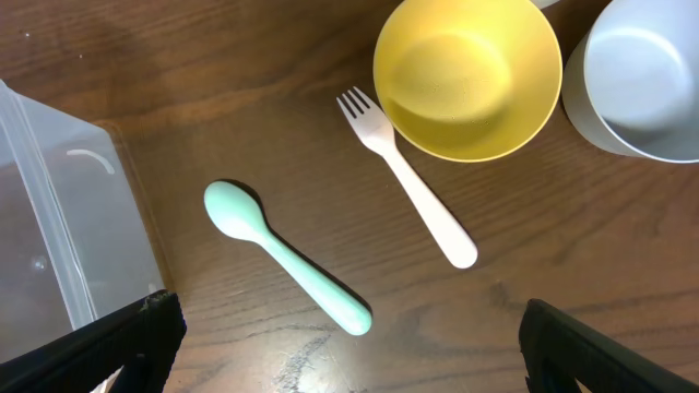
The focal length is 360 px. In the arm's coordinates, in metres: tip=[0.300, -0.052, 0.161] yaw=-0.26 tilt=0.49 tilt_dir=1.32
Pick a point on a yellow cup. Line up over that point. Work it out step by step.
Yellow cup: pixel (470, 67)
Spot straight below the gripper: (349, 256)
Error right in the picture ≈ 0.091 m
Error up in the picture ≈ 0.142 m
Picture right, in the arm's axes = (cos(yaw), sin(yaw)) = (cos(-0.26), sin(-0.26)) = (0.966, -0.257)
Picture up, in the arm's axes = (-sin(yaw), cos(yaw)) = (0.257, 0.966)
Move = error right · picture right + error up · picture up = 0.091 · (0.966, -0.257) + 0.142 · (0.257, 0.966) = (0.124, 0.114) m
Goal = tip + move = (0.300, -0.052) + (0.124, 0.114) = (0.424, 0.062) m
Length of the move = √(0.124² + 0.114²) = 0.168 m
Lined up to begin with (within 0.02 m)? 0.168 ≥ 0.02, so no
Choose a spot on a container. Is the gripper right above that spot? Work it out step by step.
Container: pixel (79, 266)
Spot straight below the gripper: (349, 256)
Error right in the picture ≈ -0.134 m
Error up in the picture ≈ 0.004 m
Picture right, in the arm's axes = (cos(yaw), sin(yaw)) = (cos(-0.26), sin(-0.26)) = (0.966, -0.257)
Picture up, in the arm's axes = (-sin(yaw), cos(yaw)) = (0.257, 0.966)
Move = error right · picture right + error up · picture up = -0.134 · (0.966, -0.257) + 0.004 · (0.257, 0.966) = (-0.128, 0.038) m
Goal = tip + move = (0.300, -0.052) + (-0.128, 0.038) = (0.172, -0.014) m
Length of the move = √((-0.128)² + 0.038²) = 0.134 m
Lined up (within 0.02 m)? 0.134 ≥ 0.02, so no
